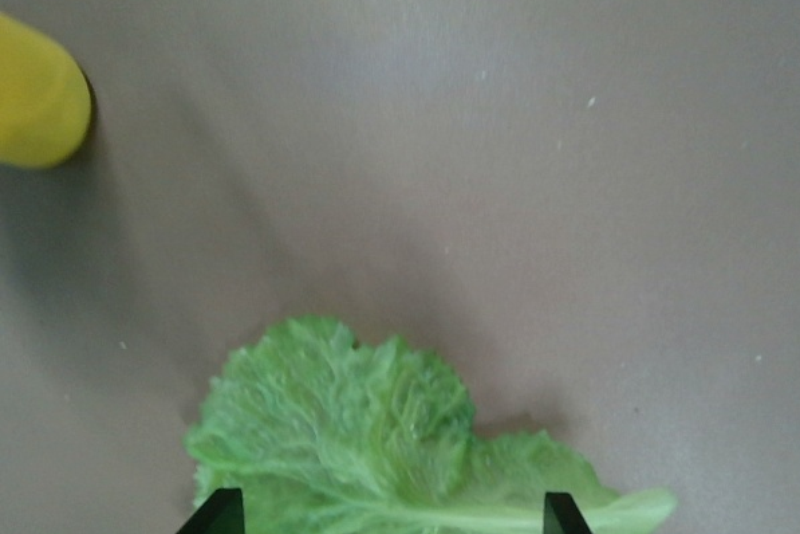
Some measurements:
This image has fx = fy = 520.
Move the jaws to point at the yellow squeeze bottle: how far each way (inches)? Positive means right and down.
[-4.4, -5.0]
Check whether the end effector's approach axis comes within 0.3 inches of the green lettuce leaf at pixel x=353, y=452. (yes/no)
No.
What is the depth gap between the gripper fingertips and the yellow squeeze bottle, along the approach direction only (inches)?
0.6
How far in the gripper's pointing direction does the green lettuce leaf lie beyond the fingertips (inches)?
1.0
